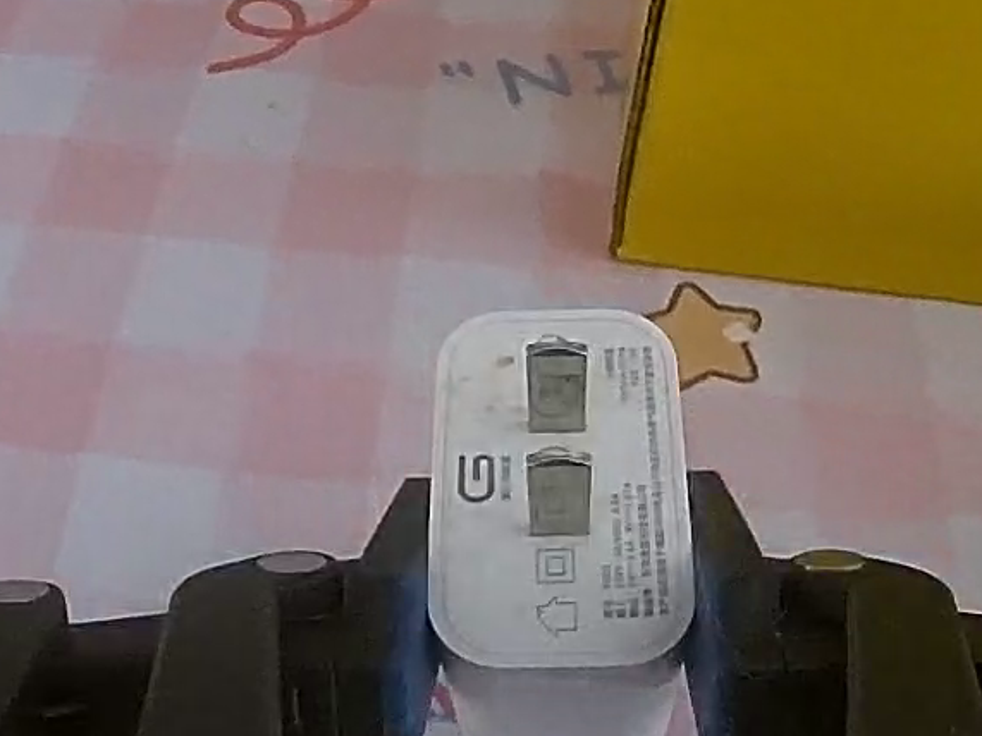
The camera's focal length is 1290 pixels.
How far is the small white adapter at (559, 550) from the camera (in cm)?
12.3
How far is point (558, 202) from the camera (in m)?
0.272
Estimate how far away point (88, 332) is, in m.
0.236
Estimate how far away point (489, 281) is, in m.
0.256
